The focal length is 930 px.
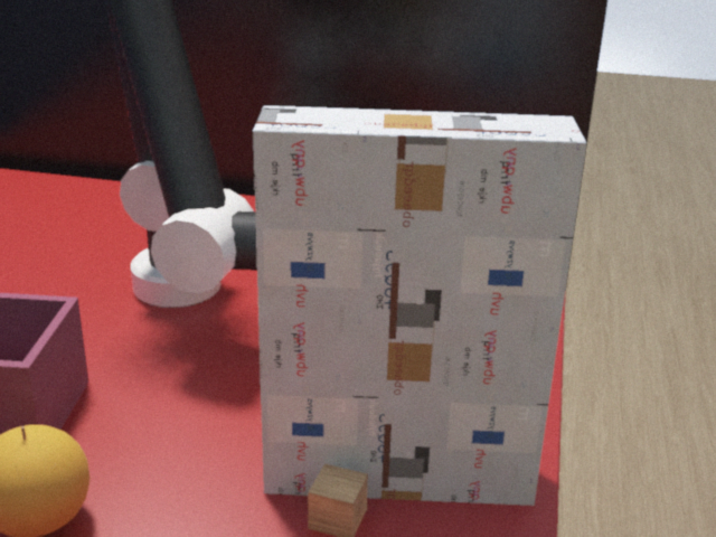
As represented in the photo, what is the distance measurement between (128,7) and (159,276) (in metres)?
0.28

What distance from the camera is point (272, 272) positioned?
0.63 meters

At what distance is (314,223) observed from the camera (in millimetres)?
612

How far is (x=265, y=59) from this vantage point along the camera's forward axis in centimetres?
118.7

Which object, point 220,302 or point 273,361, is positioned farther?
point 220,302

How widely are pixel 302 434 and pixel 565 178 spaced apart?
0.888 ft

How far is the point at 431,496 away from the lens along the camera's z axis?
2.344ft

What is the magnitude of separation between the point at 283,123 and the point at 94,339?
0.41 meters

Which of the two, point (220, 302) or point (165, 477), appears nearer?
point (165, 477)

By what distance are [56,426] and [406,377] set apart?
1.024ft

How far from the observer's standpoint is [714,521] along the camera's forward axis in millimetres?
1913

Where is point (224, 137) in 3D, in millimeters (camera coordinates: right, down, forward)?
(-180, -177, 1248)

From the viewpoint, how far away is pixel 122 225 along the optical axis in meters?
1.15

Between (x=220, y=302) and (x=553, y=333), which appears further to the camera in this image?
(x=220, y=302)

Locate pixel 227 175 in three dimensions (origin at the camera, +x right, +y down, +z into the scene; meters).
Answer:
(-0.179, -0.128, 1.273)

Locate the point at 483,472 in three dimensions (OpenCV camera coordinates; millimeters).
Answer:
(95, 155, 702)

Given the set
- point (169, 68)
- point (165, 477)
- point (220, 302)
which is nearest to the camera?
point (165, 477)

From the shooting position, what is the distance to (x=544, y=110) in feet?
3.74

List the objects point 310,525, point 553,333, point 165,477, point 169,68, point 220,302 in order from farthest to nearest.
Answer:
point 220,302, point 169,68, point 165,477, point 310,525, point 553,333

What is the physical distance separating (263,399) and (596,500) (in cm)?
146.0

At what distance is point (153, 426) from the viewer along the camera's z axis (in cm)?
79.2

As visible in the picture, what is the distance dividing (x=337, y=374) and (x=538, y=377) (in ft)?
0.47

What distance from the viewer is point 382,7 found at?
3.693ft
